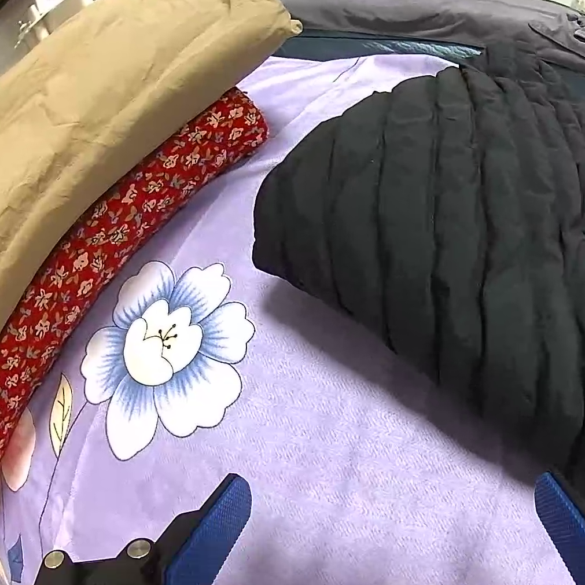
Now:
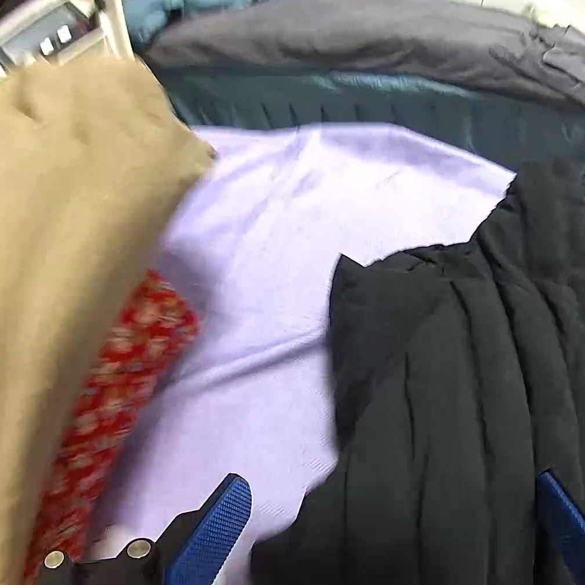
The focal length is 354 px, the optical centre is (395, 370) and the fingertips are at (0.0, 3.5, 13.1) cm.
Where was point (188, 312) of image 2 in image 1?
[263, 122]
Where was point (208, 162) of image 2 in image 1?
[294, 25]
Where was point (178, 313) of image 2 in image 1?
[256, 119]
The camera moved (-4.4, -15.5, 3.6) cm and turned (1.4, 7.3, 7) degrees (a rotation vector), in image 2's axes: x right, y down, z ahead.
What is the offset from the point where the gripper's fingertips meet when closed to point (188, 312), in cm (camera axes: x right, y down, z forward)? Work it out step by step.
In image 1: (263, 122)
Lens distortion: too large to triangulate
Depth ≈ 18.3 cm
Right of the camera ≈ -12.3 cm
Down from the camera ≈ -3.5 cm
Offset = (right, down, depth) - fingertips = (-12.3, -3.5, 18.3) - (0.0, 3.5, 13.1) = (-12.3, -7.0, 5.2) cm
Between the fingers? no
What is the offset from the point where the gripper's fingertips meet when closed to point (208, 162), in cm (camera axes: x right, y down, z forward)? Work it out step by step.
In image 1: (294, 25)
Lens distortion: too large to triangulate
Depth ≈ 13.6 cm
Right of the camera ≈ -9.4 cm
Down from the camera ≈ -10.4 cm
Offset = (right, down, depth) - fingertips = (-9.4, -10.4, 13.6) - (0.0, 3.5, 13.1) = (-9.4, -13.9, 0.5) cm
Between the fingers? no
